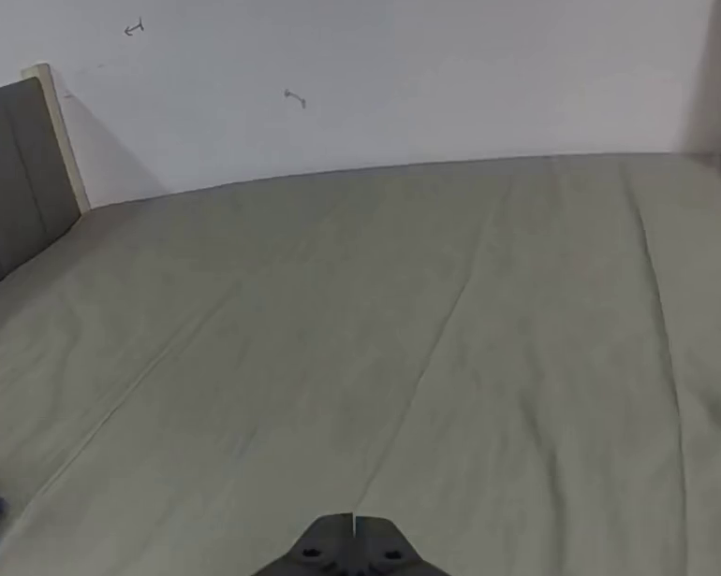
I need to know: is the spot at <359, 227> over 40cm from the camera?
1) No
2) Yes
2

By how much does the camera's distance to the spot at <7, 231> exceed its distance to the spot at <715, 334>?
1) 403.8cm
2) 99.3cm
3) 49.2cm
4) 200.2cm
3

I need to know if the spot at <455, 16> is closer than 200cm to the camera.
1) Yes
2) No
1

